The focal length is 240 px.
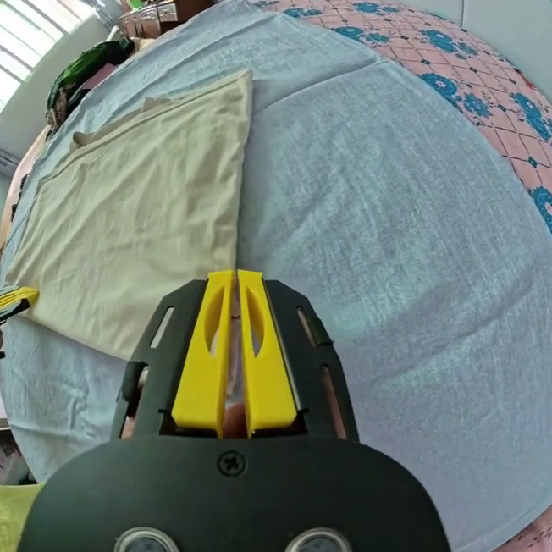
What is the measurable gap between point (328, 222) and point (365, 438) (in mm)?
165

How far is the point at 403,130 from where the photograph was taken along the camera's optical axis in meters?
0.187

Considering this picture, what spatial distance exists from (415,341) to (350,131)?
19.0 centimetres

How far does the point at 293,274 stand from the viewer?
18.2 centimetres

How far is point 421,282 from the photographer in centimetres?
15.7

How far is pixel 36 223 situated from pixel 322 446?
1.946 feet

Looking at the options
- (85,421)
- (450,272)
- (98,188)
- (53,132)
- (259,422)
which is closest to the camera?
(259,422)

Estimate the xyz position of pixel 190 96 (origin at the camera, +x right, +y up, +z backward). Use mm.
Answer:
(-114, 262, -270)

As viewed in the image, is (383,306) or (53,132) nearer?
(383,306)

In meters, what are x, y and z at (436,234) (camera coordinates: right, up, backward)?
(0.126, 0.032, -0.162)

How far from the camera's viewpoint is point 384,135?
19.1 cm

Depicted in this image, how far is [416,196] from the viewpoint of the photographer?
0.172m

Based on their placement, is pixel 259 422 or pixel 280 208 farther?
pixel 280 208

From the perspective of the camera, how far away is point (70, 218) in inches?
11.10

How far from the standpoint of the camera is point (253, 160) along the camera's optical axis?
218 mm

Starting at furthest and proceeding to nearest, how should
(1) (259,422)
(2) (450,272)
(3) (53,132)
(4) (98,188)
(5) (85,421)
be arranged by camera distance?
(3) (53,132), (4) (98,188), (5) (85,421), (2) (450,272), (1) (259,422)

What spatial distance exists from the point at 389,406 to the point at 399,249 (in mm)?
113

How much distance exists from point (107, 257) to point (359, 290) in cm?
27.8

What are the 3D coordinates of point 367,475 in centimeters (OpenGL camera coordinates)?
(2.4, -4.7, -4.2)

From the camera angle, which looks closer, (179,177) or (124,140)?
(179,177)

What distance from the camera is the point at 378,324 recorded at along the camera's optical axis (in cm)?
15.8

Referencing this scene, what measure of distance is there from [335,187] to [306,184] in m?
0.026

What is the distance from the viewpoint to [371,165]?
188mm
